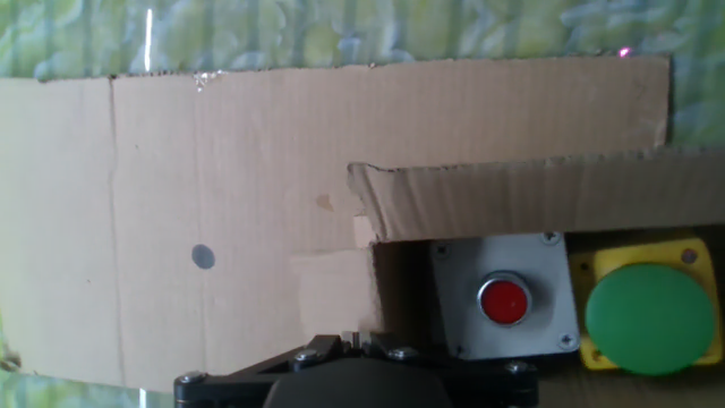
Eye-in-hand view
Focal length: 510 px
- Would you mind estimating how wide the red button at <504, 302> is? No need to be exact.
- Roughly 2 centimeters
- How much distance lies between the red button at <504, 302> and the green button at <650, 313>, point to point? No need to be exact.
- Roughly 7 centimeters
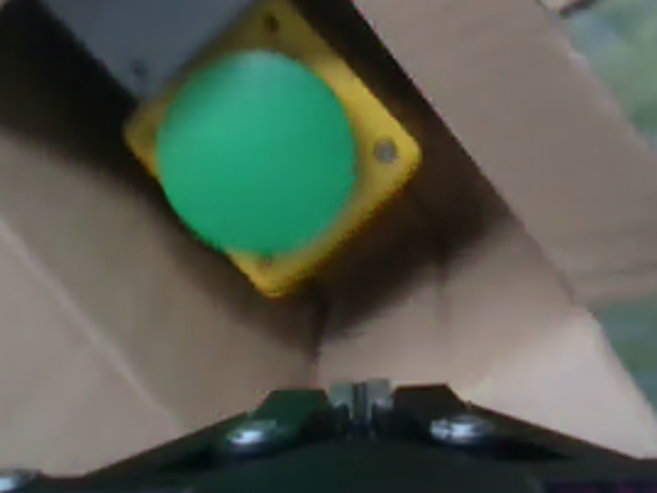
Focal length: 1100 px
- Would you mind estimating how wide the green button is? No need to be exact.
- Roughly 6 centimeters
